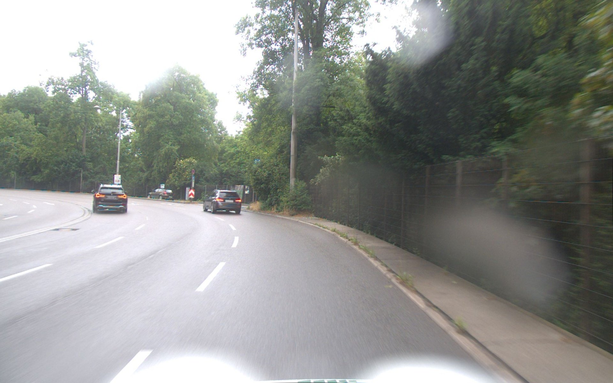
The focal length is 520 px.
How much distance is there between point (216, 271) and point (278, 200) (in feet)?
79.5

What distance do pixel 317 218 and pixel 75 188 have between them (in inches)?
2506

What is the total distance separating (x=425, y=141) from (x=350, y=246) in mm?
4513

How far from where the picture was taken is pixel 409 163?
467 inches

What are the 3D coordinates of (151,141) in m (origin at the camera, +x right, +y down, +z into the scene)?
(-22.35, -6.29, 71.93)

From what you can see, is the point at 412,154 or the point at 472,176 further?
the point at 412,154

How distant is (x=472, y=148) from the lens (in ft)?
31.0

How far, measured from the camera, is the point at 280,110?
113ft

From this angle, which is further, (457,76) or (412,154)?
(412,154)

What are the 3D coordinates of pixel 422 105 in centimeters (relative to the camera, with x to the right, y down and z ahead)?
(209, -149, 969)

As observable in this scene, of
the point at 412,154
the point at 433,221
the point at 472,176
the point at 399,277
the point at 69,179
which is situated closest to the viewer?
the point at 399,277

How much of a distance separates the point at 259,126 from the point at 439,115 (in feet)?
96.2

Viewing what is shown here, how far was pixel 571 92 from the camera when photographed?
7.21 metres

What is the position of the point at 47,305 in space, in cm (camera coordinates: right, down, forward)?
(-344, 145, 671)

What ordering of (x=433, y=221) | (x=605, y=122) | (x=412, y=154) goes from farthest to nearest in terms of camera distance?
(x=433, y=221)
(x=412, y=154)
(x=605, y=122)

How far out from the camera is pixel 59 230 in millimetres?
18251

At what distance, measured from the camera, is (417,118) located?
10.9 meters

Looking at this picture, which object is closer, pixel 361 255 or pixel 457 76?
pixel 457 76

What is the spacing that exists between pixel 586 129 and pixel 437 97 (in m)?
3.66

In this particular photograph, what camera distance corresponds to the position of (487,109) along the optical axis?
10.7 m

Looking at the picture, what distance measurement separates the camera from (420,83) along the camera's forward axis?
943 cm

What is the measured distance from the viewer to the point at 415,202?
1394cm

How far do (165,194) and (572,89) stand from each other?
5959 centimetres
